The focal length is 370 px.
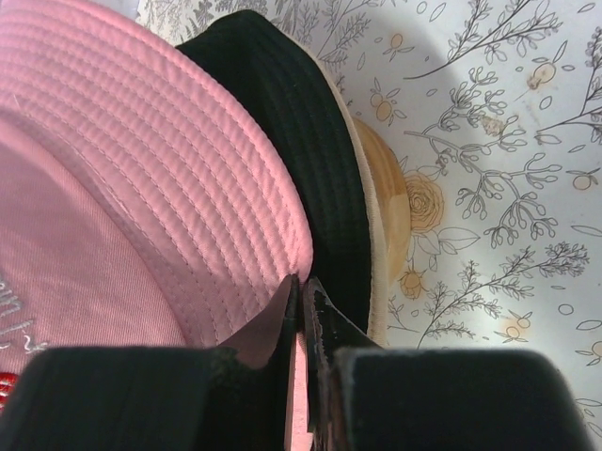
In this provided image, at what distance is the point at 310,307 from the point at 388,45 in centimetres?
19.6

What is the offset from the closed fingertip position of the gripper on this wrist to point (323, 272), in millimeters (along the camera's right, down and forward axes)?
(8, -1, 4)

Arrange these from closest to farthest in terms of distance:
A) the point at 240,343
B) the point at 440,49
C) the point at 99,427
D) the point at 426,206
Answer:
the point at 99,427 → the point at 240,343 → the point at 440,49 → the point at 426,206

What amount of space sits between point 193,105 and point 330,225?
0.076m

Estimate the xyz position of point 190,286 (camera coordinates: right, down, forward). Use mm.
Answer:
(-50, 25, 160)

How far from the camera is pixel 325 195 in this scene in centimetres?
15.7

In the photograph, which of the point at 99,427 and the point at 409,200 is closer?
the point at 99,427

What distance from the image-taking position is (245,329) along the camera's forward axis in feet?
0.288

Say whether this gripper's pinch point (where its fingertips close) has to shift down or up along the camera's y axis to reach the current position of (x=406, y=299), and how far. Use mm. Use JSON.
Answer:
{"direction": "down", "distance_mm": 30}

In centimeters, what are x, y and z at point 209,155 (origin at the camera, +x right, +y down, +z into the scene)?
(-4.0, -3.2, 15.7)

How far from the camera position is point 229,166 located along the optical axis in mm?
157

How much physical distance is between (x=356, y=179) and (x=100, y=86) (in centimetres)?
11.6

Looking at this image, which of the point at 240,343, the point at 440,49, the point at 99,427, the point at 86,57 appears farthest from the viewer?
the point at 440,49

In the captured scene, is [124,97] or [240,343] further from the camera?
[124,97]

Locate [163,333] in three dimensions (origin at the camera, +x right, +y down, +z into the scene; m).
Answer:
(-0.061, 0.045, 0.159)

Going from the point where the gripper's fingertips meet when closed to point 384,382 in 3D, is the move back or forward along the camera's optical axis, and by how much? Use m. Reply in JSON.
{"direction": "back", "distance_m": 0.117}

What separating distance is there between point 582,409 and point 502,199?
0.115 m

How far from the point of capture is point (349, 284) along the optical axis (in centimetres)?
15.2

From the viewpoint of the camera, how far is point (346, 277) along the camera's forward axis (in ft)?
0.500

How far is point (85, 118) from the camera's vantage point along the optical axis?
15.6cm

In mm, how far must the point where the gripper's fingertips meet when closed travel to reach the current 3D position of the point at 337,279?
15

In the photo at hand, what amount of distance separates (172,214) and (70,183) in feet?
0.149

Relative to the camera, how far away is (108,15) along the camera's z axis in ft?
0.488

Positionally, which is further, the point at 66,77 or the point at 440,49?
the point at 440,49

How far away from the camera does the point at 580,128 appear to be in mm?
167

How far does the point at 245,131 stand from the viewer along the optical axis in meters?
0.153

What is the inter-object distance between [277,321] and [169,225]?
88mm
